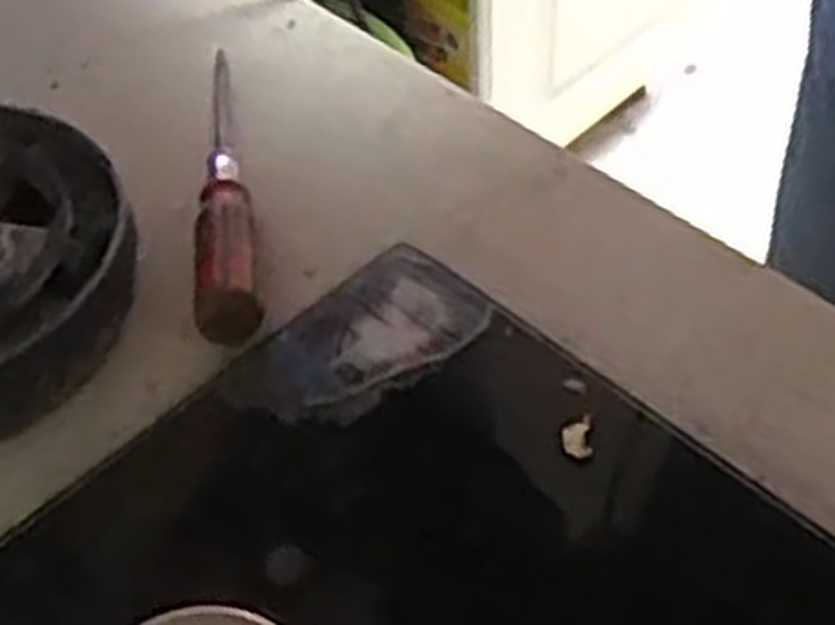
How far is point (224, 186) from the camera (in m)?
0.447
